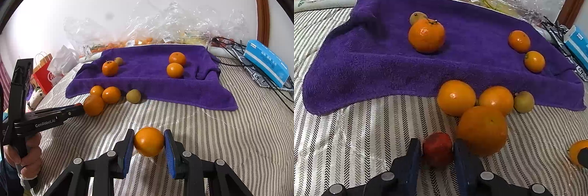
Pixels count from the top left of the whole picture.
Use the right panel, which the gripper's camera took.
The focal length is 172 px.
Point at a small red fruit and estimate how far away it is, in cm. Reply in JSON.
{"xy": [438, 153], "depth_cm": 11.2}
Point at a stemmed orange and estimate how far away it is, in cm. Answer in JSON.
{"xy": [427, 36], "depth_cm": 18.0}
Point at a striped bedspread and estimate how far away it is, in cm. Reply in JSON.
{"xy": [327, 143], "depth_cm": 11.2}
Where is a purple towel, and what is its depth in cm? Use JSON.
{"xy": [383, 62], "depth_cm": 13.1}
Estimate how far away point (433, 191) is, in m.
0.11
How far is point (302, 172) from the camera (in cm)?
9.0
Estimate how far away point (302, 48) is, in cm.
17.4
